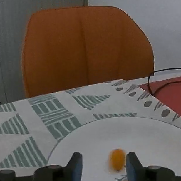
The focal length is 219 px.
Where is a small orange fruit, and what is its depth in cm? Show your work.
Location: (117, 159)
Edges: (115, 171), (118, 148)
Span in the image = √((118 − 115)² + (171 − 148)²) = 23 px
Real span ≈ 3.1 cm
Distance from the camera = focal length × real span ÷ span in the image = 219 × 3.1 ÷ 23 = 29.5 cm
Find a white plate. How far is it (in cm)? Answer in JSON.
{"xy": [151, 133], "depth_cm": 31.9}
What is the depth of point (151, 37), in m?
1.14
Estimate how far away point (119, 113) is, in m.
0.41
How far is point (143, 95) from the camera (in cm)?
45.2
